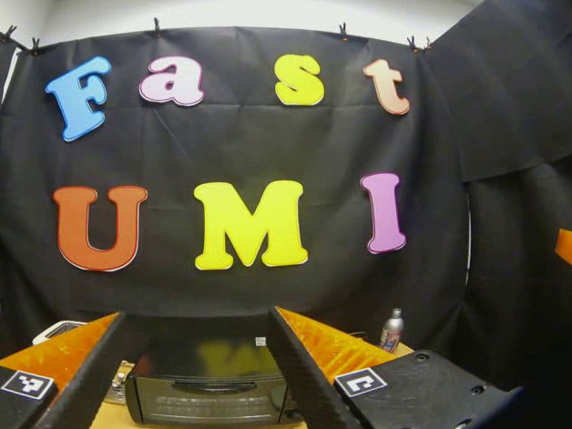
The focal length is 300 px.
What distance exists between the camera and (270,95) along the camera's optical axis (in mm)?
893

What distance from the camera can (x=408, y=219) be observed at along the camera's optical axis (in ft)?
3.012

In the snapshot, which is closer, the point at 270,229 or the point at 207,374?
the point at 207,374

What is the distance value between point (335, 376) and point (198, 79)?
3.223 feet

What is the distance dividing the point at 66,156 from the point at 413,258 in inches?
46.56

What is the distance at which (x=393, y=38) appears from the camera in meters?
1.302

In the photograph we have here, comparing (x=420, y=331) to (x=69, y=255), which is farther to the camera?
(x=420, y=331)

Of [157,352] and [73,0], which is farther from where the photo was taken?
[73,0]

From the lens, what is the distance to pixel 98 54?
721 millimetres

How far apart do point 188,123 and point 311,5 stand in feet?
4.128

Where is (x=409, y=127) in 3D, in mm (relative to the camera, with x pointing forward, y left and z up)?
(940, -463, 328)

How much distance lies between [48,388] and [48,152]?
953 millimetres

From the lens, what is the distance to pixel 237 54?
2.895 feet

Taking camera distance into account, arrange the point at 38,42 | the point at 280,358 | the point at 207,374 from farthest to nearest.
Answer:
the point at 38,42 > the point at 207,374 > the point at 280,358

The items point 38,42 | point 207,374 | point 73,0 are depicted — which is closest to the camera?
point 207,374

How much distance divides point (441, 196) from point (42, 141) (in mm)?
1366

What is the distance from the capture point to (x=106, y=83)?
28.93 inches

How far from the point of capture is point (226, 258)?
0.775 meters

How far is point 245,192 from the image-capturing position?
82.4cm

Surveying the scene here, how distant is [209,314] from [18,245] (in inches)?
24.85

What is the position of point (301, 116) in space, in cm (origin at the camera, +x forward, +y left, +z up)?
(89.7, -6.2, 35.4)

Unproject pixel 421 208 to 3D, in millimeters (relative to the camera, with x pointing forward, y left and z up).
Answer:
(933, -474, 13)

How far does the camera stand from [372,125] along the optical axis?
3.030ft
